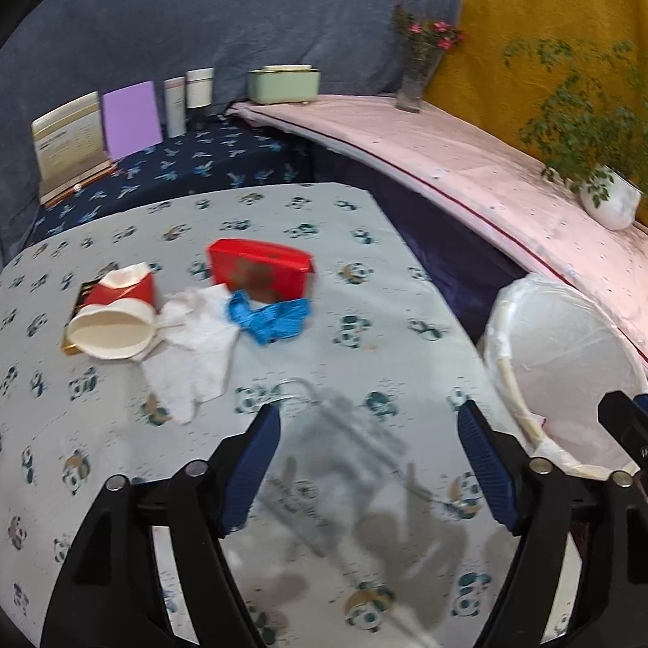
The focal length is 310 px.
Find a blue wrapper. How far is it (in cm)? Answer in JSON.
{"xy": [270, 319], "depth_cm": 22.7}
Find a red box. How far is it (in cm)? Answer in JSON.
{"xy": [258, 269], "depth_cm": 23.4}
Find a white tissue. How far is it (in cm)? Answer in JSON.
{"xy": [197, 349], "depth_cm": 20.7}
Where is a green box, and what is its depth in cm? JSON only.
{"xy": [283, 84], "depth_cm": 63.5}
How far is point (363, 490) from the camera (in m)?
0.178
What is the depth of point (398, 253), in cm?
34.7
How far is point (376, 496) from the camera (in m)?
0.177
